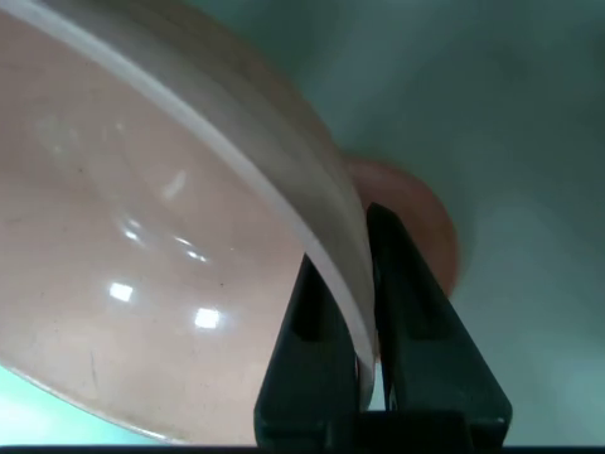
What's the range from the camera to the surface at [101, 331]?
17.6 cm
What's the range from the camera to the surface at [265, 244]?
15.4 cm
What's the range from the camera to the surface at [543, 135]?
29.3 cm
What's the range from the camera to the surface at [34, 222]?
16.5 cm
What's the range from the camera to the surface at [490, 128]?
30.8 cm
